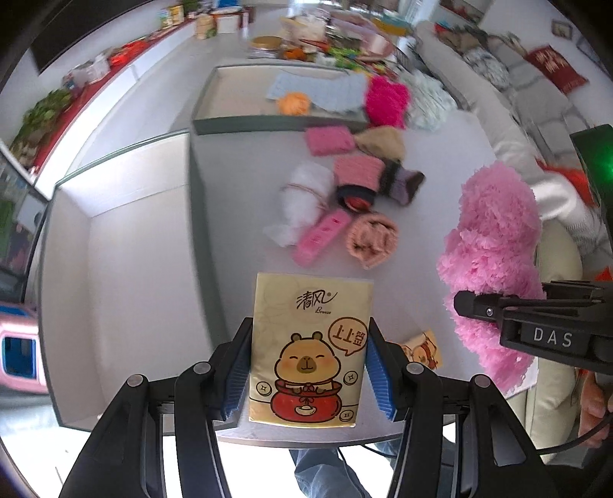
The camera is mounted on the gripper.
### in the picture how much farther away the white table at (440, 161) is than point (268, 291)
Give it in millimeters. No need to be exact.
Roughly 278 mm.

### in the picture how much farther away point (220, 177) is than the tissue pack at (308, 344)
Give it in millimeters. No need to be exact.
Roughly 195 mm.

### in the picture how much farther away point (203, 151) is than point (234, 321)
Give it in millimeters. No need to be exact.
Roughly 63 mm.

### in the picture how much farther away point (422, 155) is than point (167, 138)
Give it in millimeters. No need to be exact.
Roughly 183 mm.

